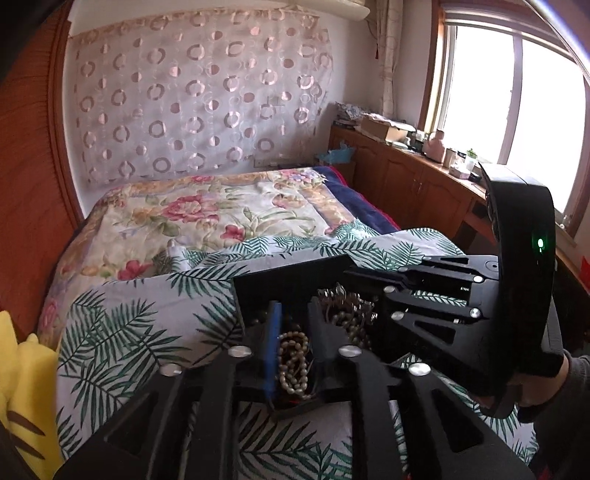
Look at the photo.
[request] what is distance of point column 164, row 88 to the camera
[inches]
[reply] 47.0 in
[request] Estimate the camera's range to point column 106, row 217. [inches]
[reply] 29.6 in
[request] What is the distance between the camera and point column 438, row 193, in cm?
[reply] 116.2 cm
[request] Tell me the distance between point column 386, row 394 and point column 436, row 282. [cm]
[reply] 12.8 cm
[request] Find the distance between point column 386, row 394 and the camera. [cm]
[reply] 5.4 cm
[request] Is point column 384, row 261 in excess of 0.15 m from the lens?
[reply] Yes
